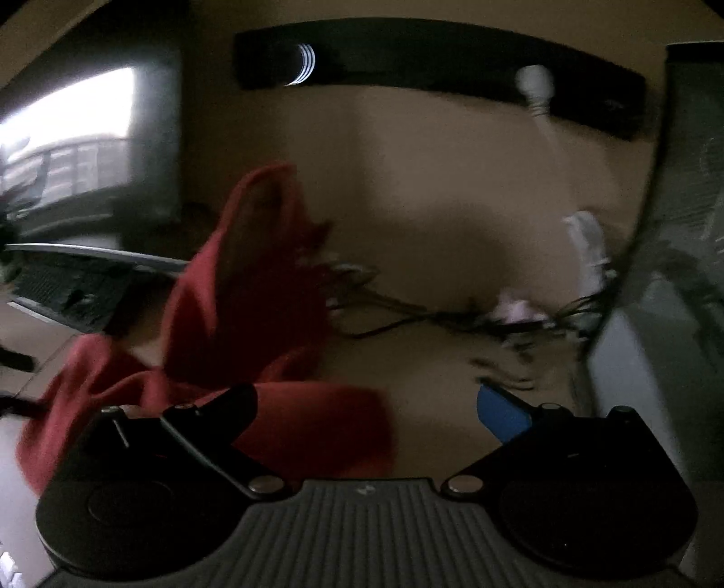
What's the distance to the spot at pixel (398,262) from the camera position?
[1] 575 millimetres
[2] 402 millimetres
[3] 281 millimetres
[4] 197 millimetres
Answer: [2] 402 millimetres
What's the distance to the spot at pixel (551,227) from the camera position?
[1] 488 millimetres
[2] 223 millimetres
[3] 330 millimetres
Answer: [3] 330 millimetres
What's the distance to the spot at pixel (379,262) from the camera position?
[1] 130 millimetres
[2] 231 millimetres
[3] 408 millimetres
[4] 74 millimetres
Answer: [3] 408 millimetres
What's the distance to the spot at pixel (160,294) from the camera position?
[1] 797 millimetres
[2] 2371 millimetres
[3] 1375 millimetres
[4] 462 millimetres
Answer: [4] 462 millimetres
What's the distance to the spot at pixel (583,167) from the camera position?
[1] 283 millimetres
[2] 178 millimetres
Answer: [1] 283 millimetres
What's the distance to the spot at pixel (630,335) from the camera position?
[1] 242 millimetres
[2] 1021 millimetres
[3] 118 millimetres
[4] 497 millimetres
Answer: [1] 242 millimetres
